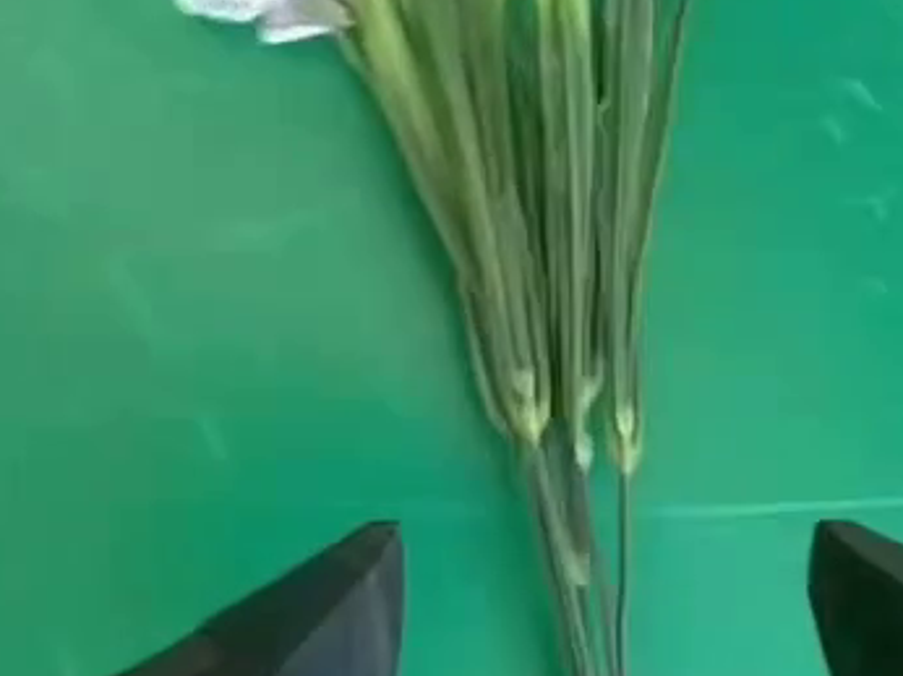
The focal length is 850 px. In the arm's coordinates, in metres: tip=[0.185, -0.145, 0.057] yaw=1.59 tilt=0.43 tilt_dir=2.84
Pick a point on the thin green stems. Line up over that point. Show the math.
Thin green stems: pixel (567, 351)
Where the gripper would land: (532, 530)
Gap right in the picture ≈ 0.006 m
Gap up in the picture ≈ 0.036 m
Picture right, in the arm's axes = (cos(yaw), sin(yaw)) = (cos(1.59), sin(1.59)) = (-0.019, 1.000)
Picture up, in the arm's axes = (-sin(yaw), cos(yaw)) = (-1.000, -0.019)
Move = gap right × picture right + gap up × picture up = 0.006 × (-0.019, 1.000) + 0.036 × (-1.000, -0.019) = (-0.036, 0.005) m
Goal = tip + move = (0.185, -0.145) + (-0.036, 0.005) = (0.149, -0.140) m
Distance to move = √((-0.036)² + 0.005²) = 0.036 m
Lined up already (within 0.02 m)? 0.036 ≥ 0.02, so no
